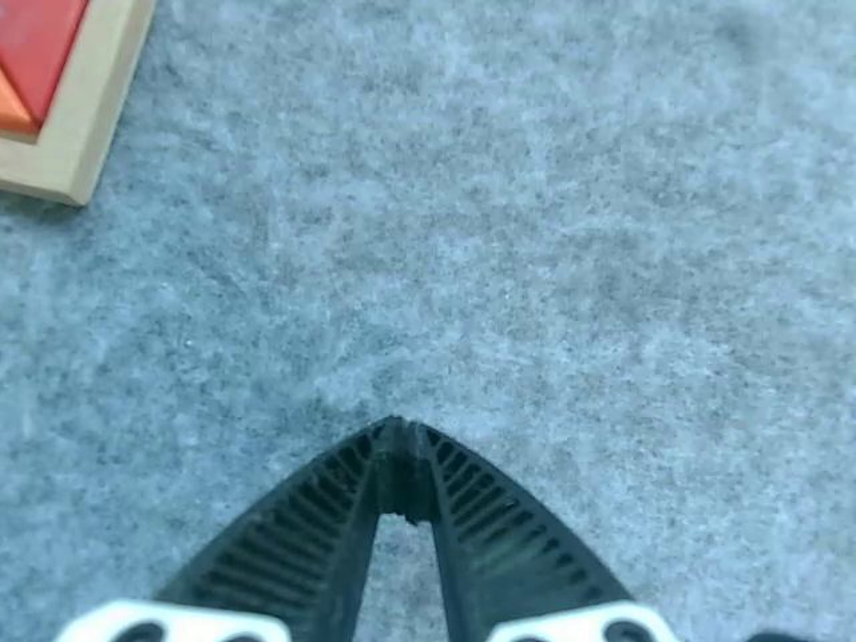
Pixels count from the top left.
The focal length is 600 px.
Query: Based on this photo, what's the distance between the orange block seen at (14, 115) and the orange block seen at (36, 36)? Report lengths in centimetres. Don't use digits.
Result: two centimetres
